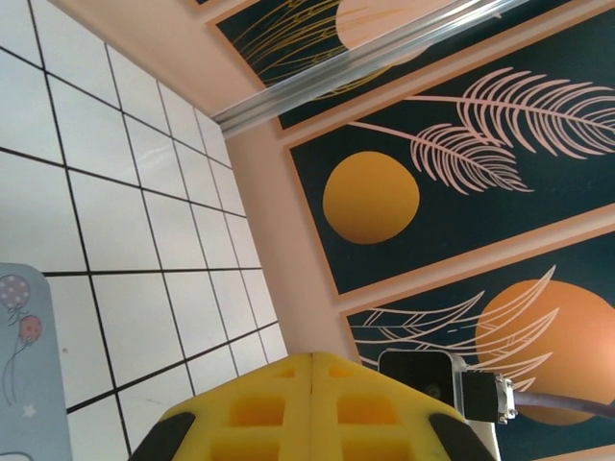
Which object, the spot at pixel (437,333) or the spot at pixel (21,122), has more distance to the camera?

spot at pixel (437,333)

How far is the spot at pixel (437,333) away from the spot at pixel (21,122) (metres)? Number only.

0.645

Is the separation between the spot at pixel (357,244) and the camera under 1.7m? (yes/no)

yes

Does the spot at pixel (282,366) appear deeper in the image than the spot at pixel (499,271)? (yes/no)

no

Estimate the distance that separates the spot at pixel (357,244) and the spot at pixel (499,271). Measure in metres. Number only.

0.247

Give me the direct distance from the spot at pixel (282,366) to the spot at pixel (557,87). Measure in metres. Number only.

0.760

Where along the depth axis is the spot at pixel (557,87), counting from the camera (metres)? Number only.

0.641

What's the z-distance of the spot at pixel (380,298) from the camera (metres)? Number only.

0.698

